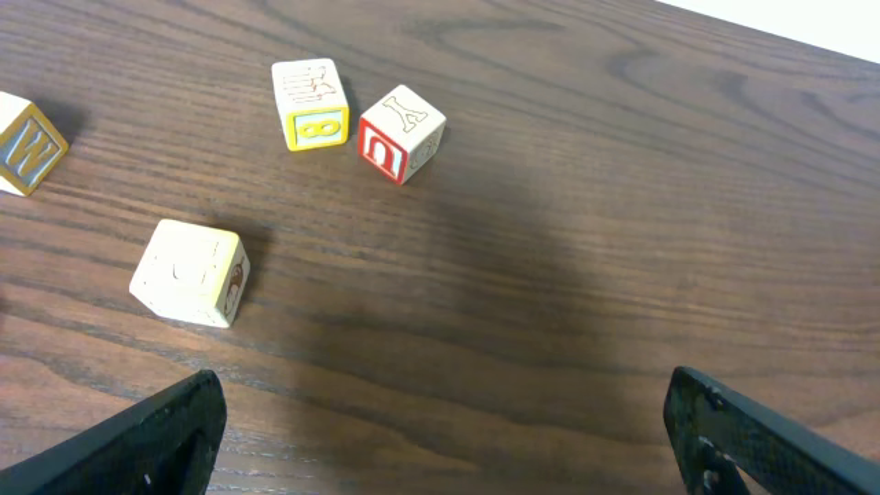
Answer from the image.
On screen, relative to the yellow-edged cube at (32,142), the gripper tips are lower.
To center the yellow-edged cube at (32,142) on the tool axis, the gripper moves 16.5cm to the left and 3.5cm up.
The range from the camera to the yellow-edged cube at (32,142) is 18.0cm.
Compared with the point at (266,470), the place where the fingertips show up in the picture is higher.
